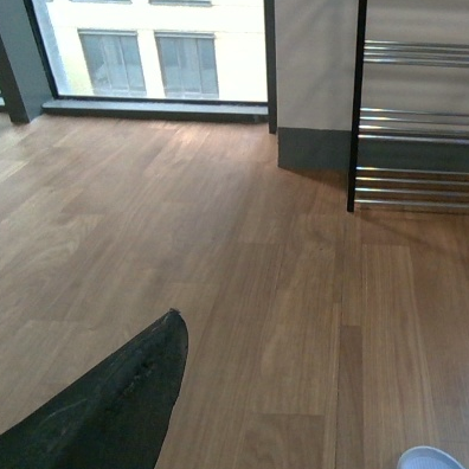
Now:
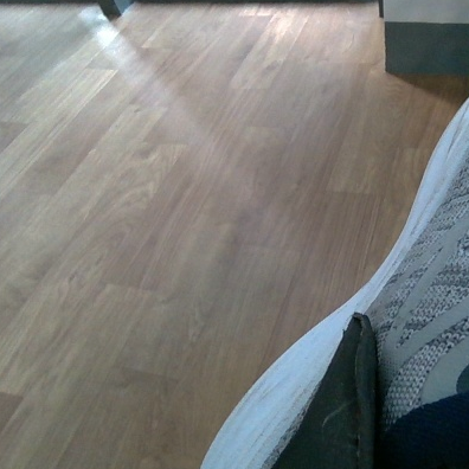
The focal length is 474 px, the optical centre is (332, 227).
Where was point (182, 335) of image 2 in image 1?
hidden
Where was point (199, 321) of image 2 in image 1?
hidden
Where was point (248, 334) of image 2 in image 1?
hidden
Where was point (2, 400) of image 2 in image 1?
out of view
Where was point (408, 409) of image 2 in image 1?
on the gripper
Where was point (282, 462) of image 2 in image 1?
on the gripper
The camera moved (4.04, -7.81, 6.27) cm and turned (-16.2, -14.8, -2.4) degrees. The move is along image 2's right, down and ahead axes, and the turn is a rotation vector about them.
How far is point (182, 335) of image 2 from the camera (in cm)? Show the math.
Match in image 1: hidden, so can't triangulate
Depth: about 65.8 cm
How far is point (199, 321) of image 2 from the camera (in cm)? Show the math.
Match in image 1: hidden, so can't triangulate
Depth: about 66.9 cm
